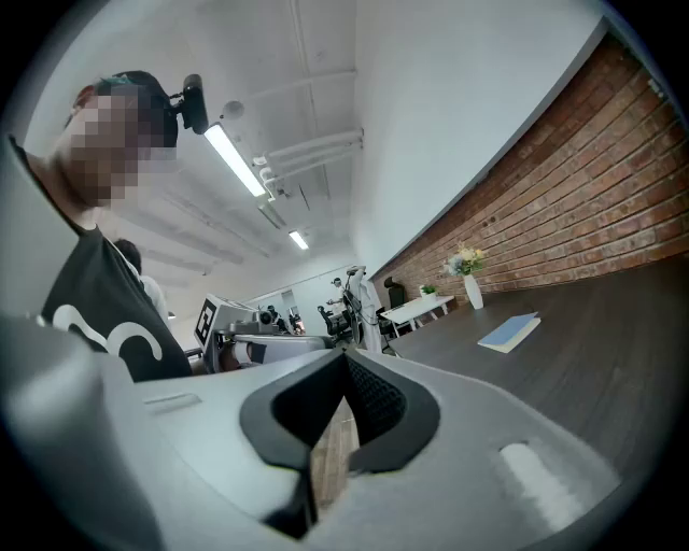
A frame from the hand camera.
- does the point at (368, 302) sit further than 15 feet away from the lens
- No.
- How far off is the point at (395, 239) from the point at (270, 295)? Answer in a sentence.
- My estimate is 13.9 feet.
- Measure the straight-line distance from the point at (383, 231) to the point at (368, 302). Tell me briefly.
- Close to 3.8 feet.
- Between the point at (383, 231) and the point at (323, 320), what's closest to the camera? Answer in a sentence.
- The point at (383, 231) is nearer the lens.
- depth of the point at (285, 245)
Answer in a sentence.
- I'd say 16.8 feet.
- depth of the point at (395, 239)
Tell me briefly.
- 6.6 feet, roughly.
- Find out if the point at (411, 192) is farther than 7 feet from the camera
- No.
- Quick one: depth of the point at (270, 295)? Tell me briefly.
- About 15.7 feet from the camera.
